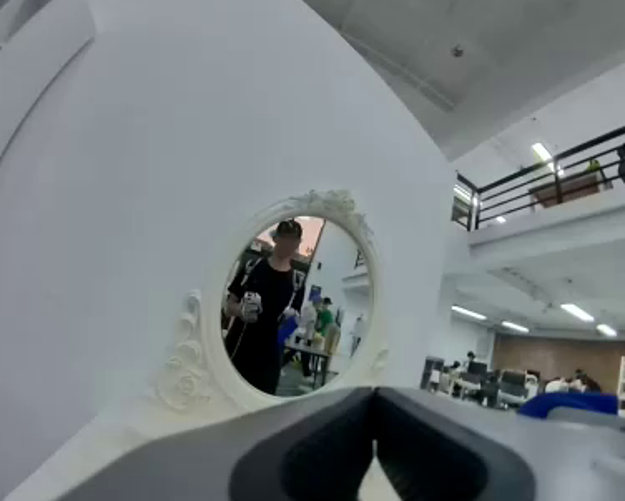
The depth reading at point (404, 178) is 945 mm.
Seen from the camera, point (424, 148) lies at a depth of 1018 mm.
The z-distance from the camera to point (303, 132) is 850 mm.
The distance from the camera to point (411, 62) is 3607 mm.
